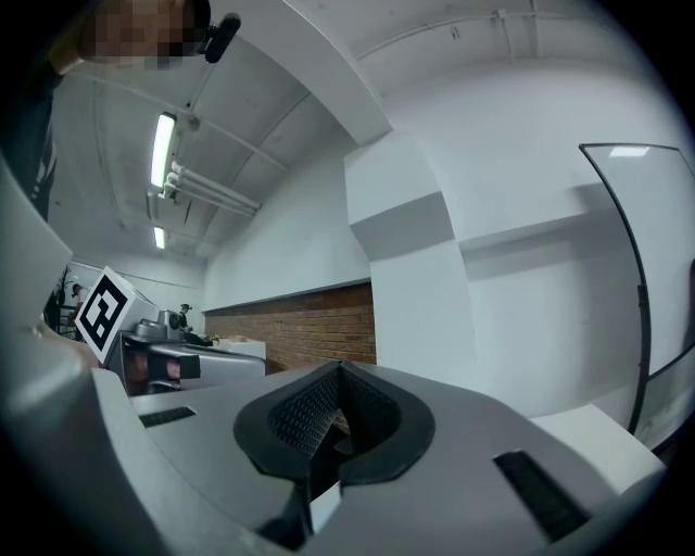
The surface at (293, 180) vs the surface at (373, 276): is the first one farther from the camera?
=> yes
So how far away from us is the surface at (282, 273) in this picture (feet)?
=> 4 feet
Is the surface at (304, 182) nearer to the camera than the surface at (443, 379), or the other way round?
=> the surface at (443, 379)
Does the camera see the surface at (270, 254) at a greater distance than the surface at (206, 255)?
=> no
